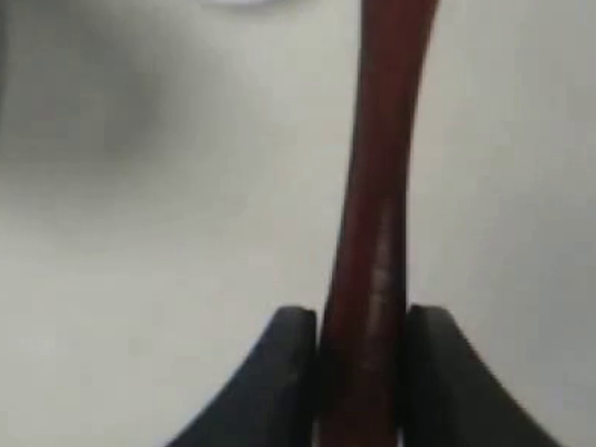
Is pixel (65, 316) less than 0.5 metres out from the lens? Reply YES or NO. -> YES.
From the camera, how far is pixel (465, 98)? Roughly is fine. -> Pixel (465, 98) sits about 0.27 metres away.
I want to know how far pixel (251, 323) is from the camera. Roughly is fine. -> Roughly 0.28 metres from the viewpoint.
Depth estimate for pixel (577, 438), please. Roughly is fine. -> 0.41 metres from the camera.
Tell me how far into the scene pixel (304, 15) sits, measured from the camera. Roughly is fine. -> I'd say 0.23 metres.
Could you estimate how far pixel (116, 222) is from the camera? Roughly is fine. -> 0.24 metres from the camera.
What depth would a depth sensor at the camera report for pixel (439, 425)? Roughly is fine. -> That's 0.08 metres.
